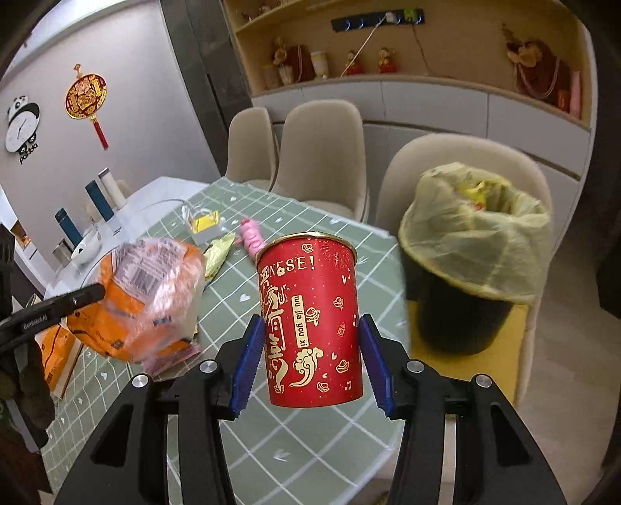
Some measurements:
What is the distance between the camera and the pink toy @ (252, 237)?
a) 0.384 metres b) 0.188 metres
a
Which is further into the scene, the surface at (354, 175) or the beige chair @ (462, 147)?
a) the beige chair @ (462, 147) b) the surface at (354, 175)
b
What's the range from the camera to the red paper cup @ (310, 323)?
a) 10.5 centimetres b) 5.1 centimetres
a
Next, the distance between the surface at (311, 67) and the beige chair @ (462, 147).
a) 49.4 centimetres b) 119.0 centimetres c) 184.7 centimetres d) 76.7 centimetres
b
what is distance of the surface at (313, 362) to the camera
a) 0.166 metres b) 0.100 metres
b
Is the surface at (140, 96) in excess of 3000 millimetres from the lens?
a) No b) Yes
a
